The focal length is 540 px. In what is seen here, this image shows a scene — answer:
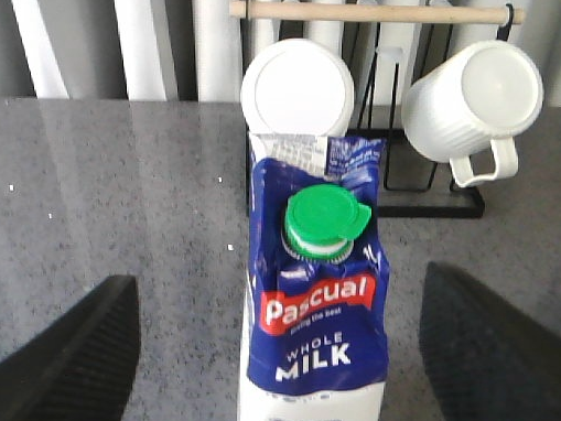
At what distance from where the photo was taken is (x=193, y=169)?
1.788 feet

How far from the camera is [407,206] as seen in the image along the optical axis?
49.8 cm

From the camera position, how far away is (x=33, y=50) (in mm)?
592

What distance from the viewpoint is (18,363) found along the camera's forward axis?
0.08 metres

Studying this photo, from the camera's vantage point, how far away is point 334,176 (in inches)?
9.52

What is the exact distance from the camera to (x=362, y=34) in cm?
58.3

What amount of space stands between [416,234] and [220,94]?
28.9cm

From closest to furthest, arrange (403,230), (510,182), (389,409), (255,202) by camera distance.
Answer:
(255,202), (389,409), (403,230), (510,182)

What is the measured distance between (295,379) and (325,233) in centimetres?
7.6

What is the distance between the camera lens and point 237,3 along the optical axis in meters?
0.42

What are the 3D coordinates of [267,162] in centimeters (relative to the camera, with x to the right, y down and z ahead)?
(-0.6, -2.1, 23.4)

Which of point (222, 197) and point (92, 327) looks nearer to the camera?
point (92, 327)

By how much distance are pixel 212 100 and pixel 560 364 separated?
0.60 m

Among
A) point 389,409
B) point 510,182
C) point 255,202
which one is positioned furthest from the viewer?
point 510,182

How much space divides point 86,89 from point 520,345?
63.4cm

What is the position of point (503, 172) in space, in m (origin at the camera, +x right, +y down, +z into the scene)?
(0.169, -0.029, 0.406)

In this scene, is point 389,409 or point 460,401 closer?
point 460,401

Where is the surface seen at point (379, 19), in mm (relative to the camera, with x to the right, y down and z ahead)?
(81, -157, 432)

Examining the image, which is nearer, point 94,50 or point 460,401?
point 460,401

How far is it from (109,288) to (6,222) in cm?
43.7

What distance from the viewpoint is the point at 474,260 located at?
1.539 feet

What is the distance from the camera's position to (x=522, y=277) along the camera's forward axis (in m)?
0.46
